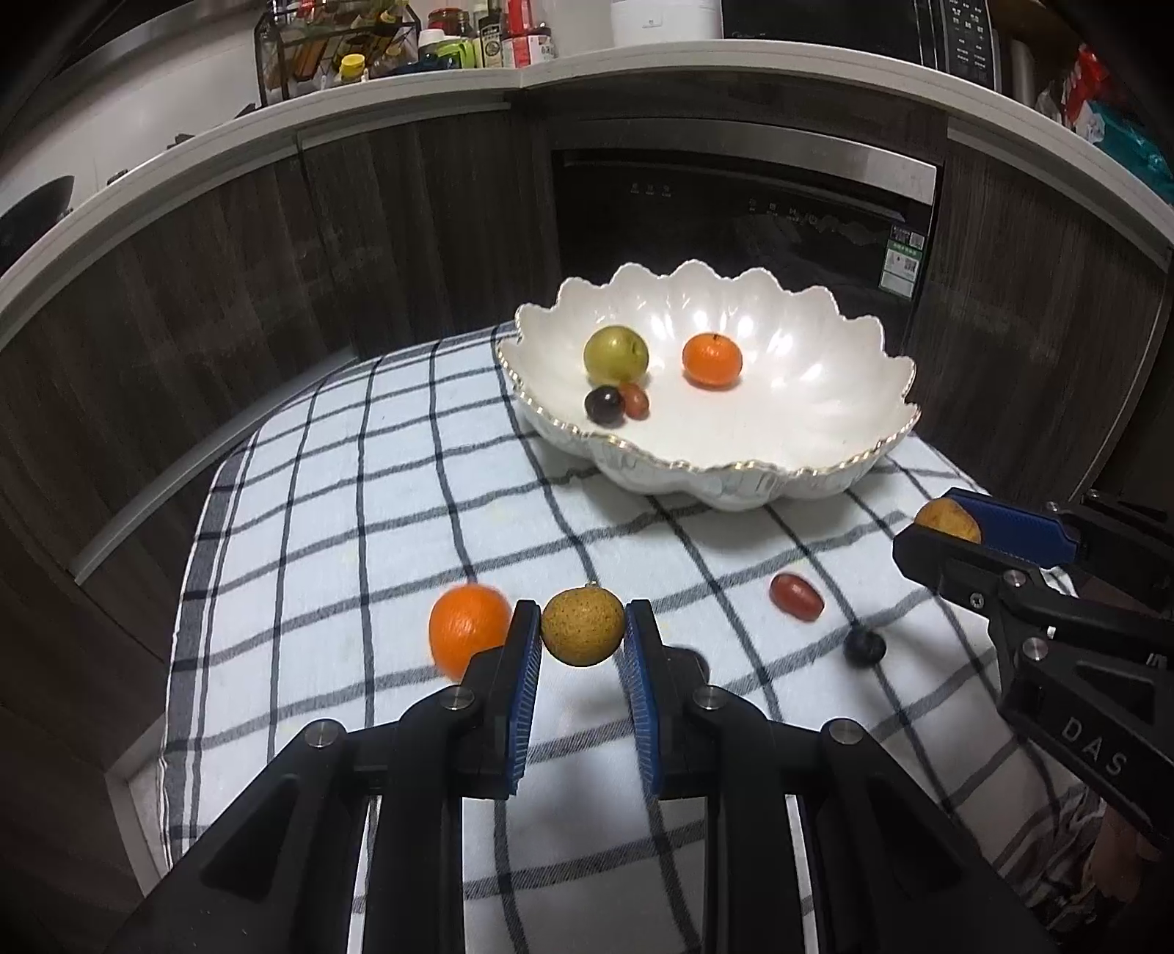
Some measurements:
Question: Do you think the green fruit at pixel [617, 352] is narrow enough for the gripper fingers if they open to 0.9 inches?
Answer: no

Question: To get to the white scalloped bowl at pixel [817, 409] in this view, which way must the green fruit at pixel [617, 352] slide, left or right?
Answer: right

